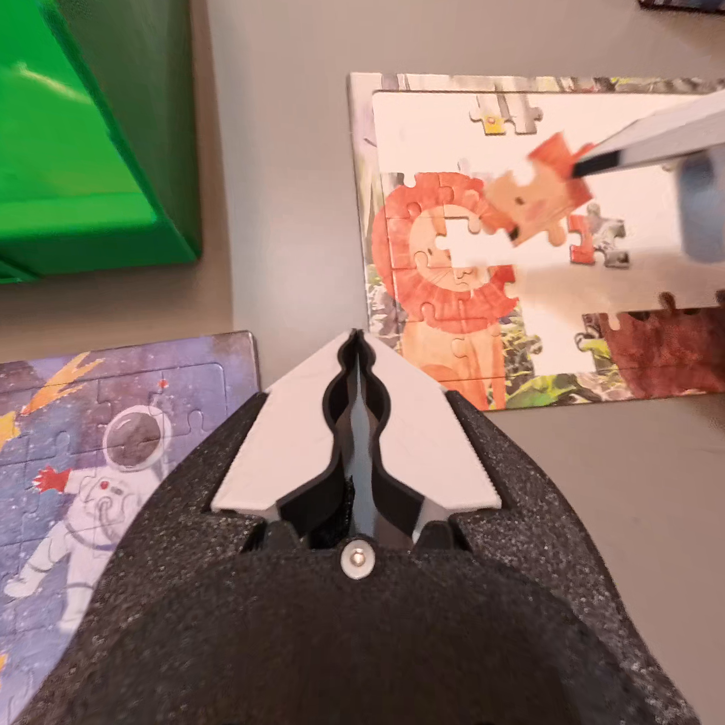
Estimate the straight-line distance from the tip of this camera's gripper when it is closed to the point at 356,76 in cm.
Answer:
17.2

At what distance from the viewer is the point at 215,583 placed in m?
0.048

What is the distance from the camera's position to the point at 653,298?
171mm

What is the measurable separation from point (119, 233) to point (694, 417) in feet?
0.895

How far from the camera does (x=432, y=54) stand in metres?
0.202

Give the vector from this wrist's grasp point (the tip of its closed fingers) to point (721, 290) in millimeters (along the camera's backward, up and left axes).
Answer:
(-22, 27, -206)

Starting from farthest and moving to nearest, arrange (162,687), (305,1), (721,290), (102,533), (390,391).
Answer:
(305,1)
(721,290)
(102,533)
(390,391)
(162,687)

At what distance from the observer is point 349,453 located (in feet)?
0.465

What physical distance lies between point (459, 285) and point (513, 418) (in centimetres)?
7.5

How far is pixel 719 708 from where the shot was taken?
0.419 ft

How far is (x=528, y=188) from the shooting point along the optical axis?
18.3 centimetres

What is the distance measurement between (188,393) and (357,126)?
181 millimetres

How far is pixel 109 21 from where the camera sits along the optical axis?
8.6 cm

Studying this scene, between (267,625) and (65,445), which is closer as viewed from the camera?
(267,625)

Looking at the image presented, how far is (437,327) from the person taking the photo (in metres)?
0.159

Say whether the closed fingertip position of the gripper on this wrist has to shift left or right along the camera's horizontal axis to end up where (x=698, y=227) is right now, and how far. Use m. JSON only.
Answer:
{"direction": "right", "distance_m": 0.144}

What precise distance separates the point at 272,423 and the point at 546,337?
5.85 inches

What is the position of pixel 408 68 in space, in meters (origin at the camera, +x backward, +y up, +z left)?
(-0.198, 0.192, -0.030)

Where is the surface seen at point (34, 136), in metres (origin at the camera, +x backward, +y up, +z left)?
(-0.166, 0.124, 0.179)

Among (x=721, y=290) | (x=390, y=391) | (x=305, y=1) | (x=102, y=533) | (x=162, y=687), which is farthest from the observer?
(x=305, y=1)

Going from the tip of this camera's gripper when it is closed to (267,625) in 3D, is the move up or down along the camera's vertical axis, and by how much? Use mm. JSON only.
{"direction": "down", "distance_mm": 53}

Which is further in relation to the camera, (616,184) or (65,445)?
(616,184)

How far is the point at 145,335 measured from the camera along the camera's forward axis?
0.148m

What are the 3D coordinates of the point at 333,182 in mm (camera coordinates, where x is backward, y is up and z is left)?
(-175, 104, 17)

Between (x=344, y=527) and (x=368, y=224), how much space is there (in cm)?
15.5

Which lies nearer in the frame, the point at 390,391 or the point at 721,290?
the point at 390,391

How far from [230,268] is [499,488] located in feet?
0.510
